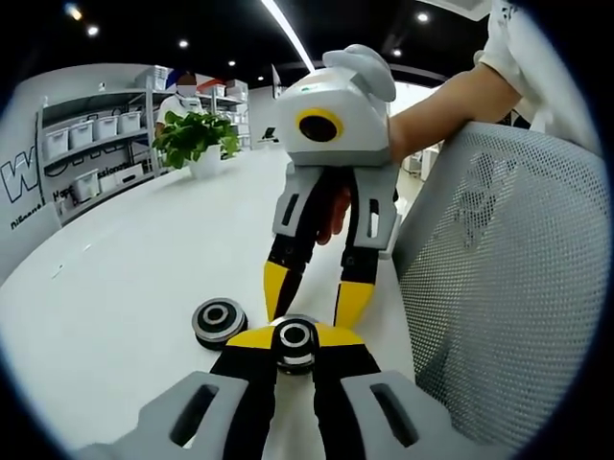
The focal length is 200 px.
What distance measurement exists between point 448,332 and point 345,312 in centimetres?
9.6

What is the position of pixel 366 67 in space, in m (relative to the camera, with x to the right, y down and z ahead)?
(0.037, -0.098, 0.085)

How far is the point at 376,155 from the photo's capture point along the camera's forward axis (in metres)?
0.121

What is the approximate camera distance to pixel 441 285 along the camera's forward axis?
152 millimetres

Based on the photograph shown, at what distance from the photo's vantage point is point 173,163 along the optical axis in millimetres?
641

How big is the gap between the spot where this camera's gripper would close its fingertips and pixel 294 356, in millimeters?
21

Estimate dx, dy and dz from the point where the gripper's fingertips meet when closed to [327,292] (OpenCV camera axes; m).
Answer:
(0.019, -0.004, 0.066)

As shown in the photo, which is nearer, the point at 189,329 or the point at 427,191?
the point at 189,329

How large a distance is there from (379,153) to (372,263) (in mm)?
71

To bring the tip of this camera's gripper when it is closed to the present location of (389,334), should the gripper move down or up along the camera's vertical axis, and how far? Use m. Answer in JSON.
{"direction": "down", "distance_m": 0.020}

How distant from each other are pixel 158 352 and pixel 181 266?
12.2 centimetres

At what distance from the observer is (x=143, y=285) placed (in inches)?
7.09

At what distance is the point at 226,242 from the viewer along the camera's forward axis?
0.267 m

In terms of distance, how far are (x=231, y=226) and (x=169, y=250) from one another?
0.108m

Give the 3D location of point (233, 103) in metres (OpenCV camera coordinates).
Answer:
(-1.500, -2.829, 3.533)

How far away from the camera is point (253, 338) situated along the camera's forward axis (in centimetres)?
8.9

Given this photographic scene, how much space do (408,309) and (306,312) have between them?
0.107 m

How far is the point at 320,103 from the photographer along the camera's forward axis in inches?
3.69

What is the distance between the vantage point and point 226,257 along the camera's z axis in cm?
23.5

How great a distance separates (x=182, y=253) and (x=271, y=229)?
0.135 m

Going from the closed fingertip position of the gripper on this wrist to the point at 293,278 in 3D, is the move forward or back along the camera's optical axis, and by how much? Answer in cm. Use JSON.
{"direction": "forward", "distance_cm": 3.2}

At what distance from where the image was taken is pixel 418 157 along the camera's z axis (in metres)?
4.265

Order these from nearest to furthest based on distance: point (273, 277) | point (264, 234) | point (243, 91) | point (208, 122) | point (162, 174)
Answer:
1. point (273, 277)
2. point (264, 234)
3. point (208, 122)
4. point (162, 174)
5. point (243, 91)

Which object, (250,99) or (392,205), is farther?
(250,99)

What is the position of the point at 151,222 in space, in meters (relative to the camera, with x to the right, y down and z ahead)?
(-0.328, -0.024, 0.348)

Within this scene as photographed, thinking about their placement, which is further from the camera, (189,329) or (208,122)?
(208,122)

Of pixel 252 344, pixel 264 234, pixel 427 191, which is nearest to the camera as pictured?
pixel 252 344
